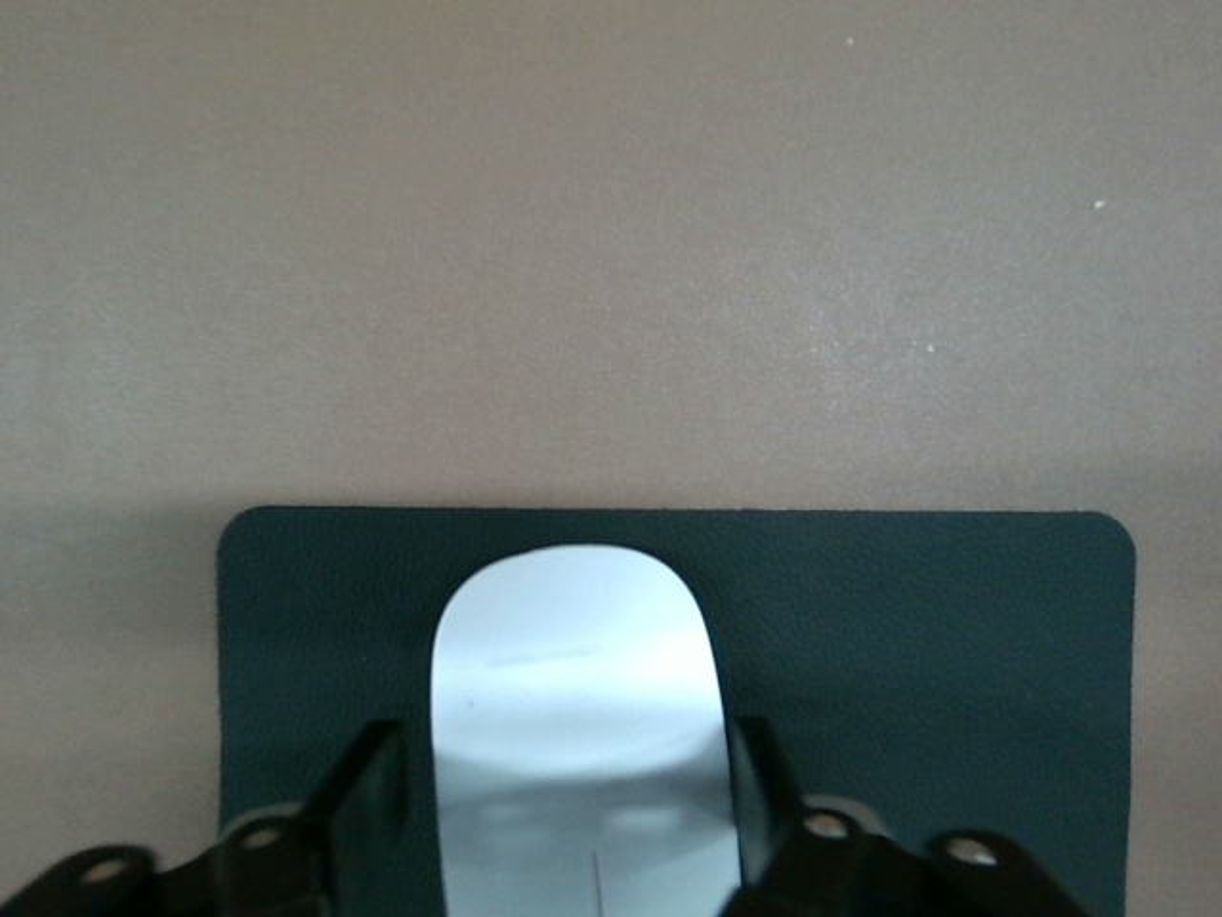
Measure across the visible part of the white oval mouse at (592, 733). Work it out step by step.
Physical size ≈ 6.0 cm
Opposite edges: (432, 746), (725, 724)
Apparent size = sqrt((725 - 432)^2 + (746 - 724)^2) = 294 px
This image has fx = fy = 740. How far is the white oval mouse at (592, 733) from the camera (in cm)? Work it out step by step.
Depth = focal length * physical size / apparent size = 740 * 6.0 / 294 = 15.1 cm
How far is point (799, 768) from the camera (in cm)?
16.7
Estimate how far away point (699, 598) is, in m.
0.165
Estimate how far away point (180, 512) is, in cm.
16.2
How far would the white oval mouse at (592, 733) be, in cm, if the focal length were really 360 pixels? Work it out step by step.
Depth = focal length * physical size / apparent size = 360 * 6.0 / 294 = 7.3 cm
